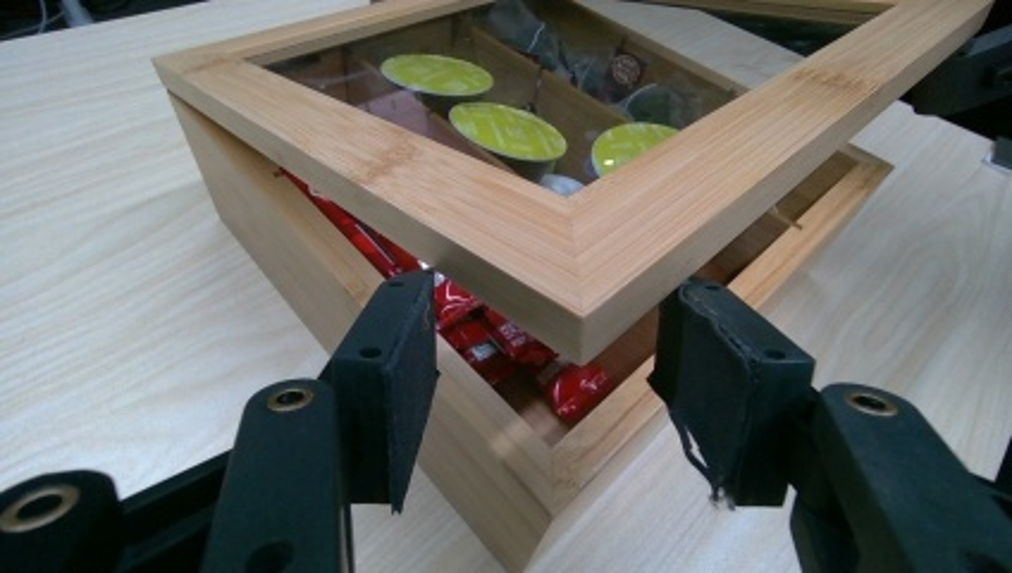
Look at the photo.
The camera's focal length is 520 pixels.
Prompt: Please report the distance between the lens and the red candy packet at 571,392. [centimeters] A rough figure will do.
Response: 20 centimeters from the camera.

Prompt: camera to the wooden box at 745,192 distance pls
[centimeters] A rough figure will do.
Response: It's 11 centimeters away.

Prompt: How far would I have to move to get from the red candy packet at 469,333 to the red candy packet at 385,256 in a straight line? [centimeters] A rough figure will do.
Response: Close to 4 centimeters.

